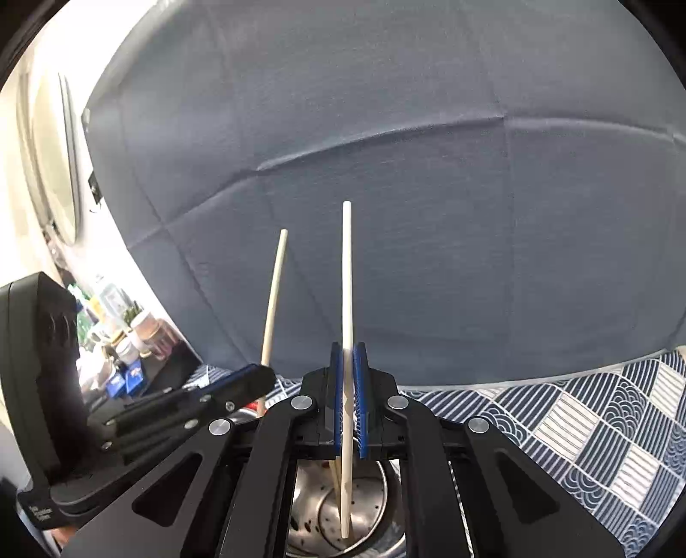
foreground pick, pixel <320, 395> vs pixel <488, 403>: pixel <320, 395>
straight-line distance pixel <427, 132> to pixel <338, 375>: 16.6 centimeters
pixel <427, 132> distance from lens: 15.7 centimeters
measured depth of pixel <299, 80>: 15.6 centimeters
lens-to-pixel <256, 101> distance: 17.3 centimeters
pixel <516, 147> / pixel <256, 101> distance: 20.8 centimeters
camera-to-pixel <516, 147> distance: 13.8 centimeters
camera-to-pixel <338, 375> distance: 9.7 centimeters
